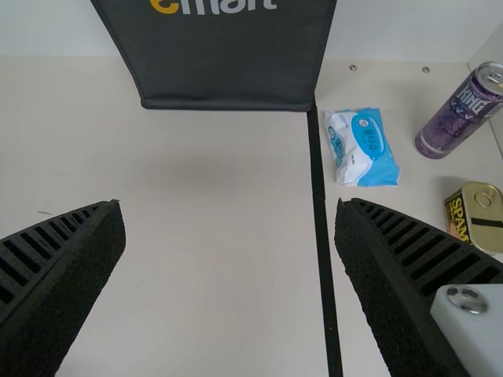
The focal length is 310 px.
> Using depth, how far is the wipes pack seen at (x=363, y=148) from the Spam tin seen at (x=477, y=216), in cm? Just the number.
17.6
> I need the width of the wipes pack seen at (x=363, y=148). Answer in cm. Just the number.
8.1
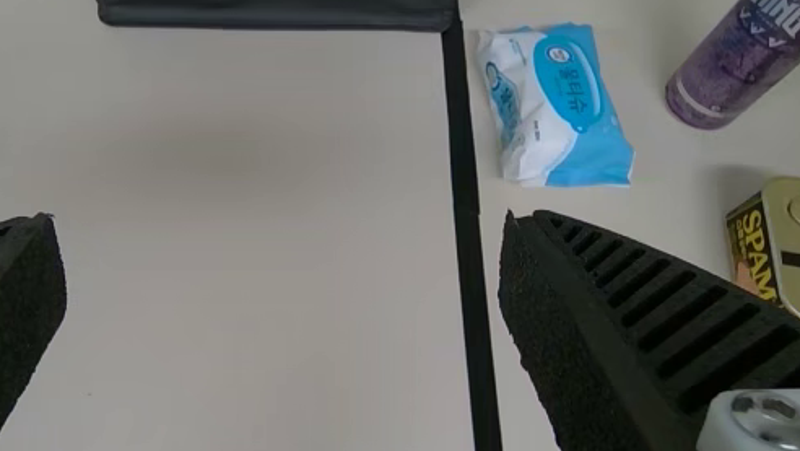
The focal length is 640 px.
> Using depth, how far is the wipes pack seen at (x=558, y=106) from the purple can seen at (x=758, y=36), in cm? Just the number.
13.1
